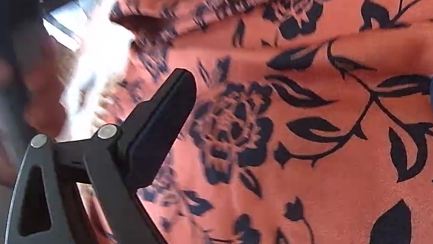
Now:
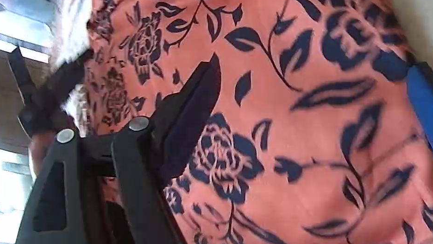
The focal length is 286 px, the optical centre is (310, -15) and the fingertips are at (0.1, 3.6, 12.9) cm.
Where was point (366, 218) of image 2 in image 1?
out of view
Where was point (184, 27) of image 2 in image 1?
[331, 137]
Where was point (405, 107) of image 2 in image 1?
out of view
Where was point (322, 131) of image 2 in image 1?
out of view
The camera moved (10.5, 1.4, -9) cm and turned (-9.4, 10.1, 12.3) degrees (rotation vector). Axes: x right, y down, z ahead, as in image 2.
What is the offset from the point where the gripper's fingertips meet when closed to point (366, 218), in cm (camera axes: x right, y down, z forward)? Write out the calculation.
Match in image 1: out of view, so can't triangulate
Depth: about 11.0 cm
Right of the camera: about 2.9 cm
Down from the camera: about 12.1 cm
Offset = (right, down, depth) - fingertips = (2.9, 12.1, 11.0) - (0.1, 3.6, 12.9) = (2.8, 8.5, -1.9) cm
Between the fingers? no
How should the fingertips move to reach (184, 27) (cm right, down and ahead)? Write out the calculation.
Match in image 1: (331, 137)
Lens distortion: too large to triangulate
Depth: about 21.9 cm
Right of the camera: about -10.5 cm
Down from the camera: about 3.5 cm
Offset = (right, down, depth) - fingertips = (-10.5, 3.5, 21.9) - (0.1, 3.6, 12.9) = (-10.6, -0.1, 9.0) cm
Between the fingers? no
